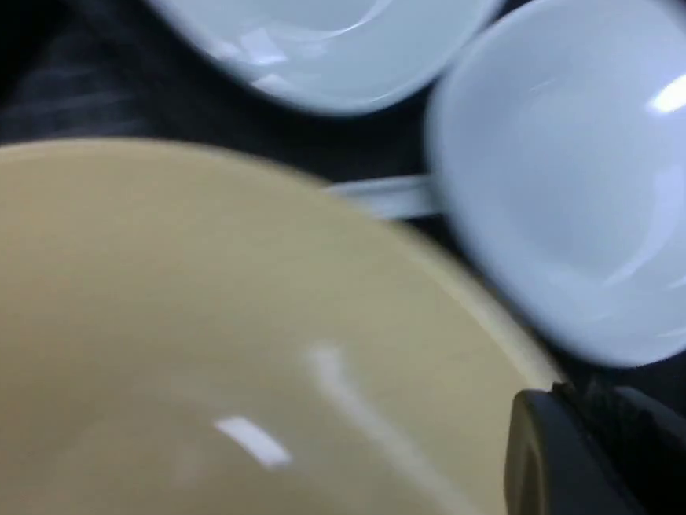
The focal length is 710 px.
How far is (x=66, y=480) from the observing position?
0.227 meters

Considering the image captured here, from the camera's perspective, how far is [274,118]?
0.837 ft

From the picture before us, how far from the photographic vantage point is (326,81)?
248 millimetres

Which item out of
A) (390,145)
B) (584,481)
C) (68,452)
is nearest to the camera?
(584,481)

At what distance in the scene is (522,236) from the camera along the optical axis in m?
0.264

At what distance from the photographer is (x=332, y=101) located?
0.248 meters

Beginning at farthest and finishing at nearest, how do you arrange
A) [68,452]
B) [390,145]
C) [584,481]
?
1. [390,145]
2. [68,452]
3. [584,481]

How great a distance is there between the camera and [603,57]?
0.286m

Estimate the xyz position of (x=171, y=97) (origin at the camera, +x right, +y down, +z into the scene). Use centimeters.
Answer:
(-6.0, -5.6, 24.6)

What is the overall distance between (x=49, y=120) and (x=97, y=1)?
4.5 centimetres

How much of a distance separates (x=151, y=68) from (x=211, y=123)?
0.091 ft

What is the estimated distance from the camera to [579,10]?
0.285m

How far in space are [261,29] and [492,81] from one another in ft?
0.289

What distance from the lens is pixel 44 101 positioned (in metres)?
0.236

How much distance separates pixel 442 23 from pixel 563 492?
19.9cm

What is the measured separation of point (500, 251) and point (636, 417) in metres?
0.159

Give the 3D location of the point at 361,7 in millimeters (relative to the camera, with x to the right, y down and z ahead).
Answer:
(7, -89, 254)

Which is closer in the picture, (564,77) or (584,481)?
(584,481)

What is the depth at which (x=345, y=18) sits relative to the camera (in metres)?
0.252

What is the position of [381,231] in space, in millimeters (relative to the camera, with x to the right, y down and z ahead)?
(10, -7, 192)

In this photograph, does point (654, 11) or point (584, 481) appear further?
point (654, 11)

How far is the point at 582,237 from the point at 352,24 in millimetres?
117

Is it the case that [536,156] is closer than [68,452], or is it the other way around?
[68,452]
